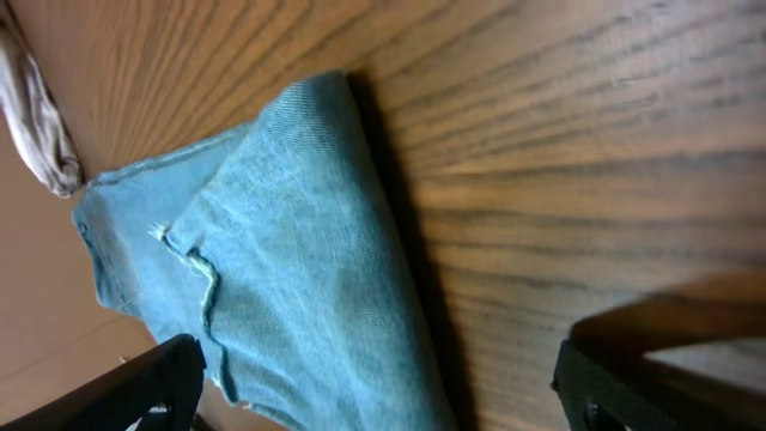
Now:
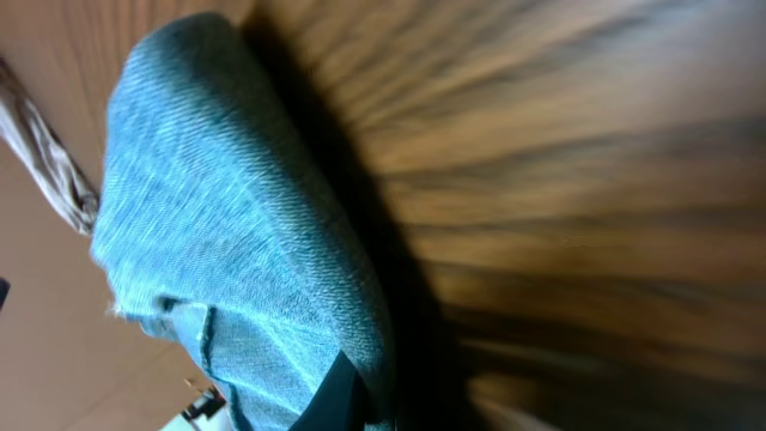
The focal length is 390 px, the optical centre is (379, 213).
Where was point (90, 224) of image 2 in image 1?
[66, 185]
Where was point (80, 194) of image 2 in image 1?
[63, 155]
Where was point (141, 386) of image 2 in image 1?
[77, 354]
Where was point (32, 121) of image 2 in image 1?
[30, 76]
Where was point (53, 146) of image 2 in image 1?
[45, 103]
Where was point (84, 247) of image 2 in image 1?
[44, 205]
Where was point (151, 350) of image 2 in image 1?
[94, 319]
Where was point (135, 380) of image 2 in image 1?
[72, 348]
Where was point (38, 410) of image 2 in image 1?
out of view
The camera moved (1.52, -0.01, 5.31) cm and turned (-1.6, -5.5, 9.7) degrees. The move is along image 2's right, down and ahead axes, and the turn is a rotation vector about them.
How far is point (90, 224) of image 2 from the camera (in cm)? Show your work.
Same point in image 1: (66, 185)
Lens distortion: small
With the camera's turn undone = (66, 185) rotated by (1.6, 5.5, -9.7) degrees = (122, 223)
Shift in x = 122 - 90 = 32 px
Pixels from centre = 122 - 379 = -257 px
Depth = (focal length * move right - pixels from centre * move ahead) / shift = (390 * 1.52 - (-257) * 5.31) / 32 = (592.8 - (-1364.67)) / 32 = 1957.47 / 32 = 61.2 cm
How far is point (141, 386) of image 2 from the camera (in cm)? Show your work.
Same point in image 1: (77, 354)
Lens distortion: small
With the camera's turn undone = (77, 354) rotated by (1.6, 5.5, -9.7) degrees = (160, 376)
Shift in x = 160 - 141 = 19 px
Pixels from centre = 160 - 379 = -219 px
Depth = (focal length * move right - pixels from centre * move ahead) / shift = (390 * 1.52 - (-219) * 5.31) / 19 = (592.8 - (-1162.89)) / 19 = 1755.69 / 19 = 92.4 cm
